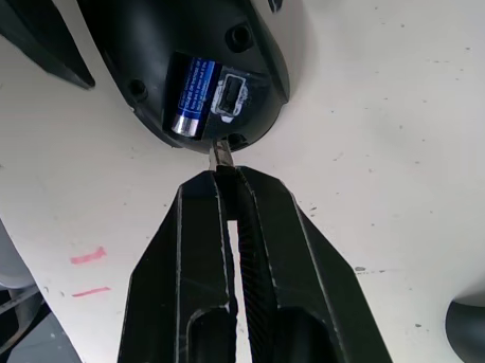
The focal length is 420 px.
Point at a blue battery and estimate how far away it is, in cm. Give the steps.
Pixel: (193, 96)
Endpoints: (185, 135), (206, 61)
Apparent span = sqrt((206 - 185)**2 + (135 - 61)**2) = 77 px
True span ~ 2.8 cm
Depth = focal length * true span / apparent span = 420 * 2.8 / 77 = 15.3 cm
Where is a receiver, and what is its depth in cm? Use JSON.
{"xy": [217, 156], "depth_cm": 13.4}
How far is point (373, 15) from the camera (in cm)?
15.1
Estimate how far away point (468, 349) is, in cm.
17.9
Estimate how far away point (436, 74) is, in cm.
15.3
